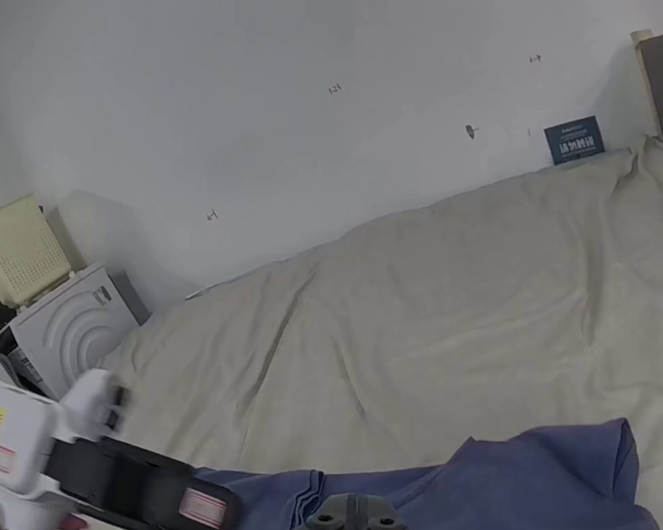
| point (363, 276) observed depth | 79 centimeters |
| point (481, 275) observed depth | 56 centimeters |
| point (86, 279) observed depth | 148 centimeters |
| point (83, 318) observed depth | 140 centimeters |
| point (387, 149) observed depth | 120 centimeters |
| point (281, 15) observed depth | 112 centimeters |
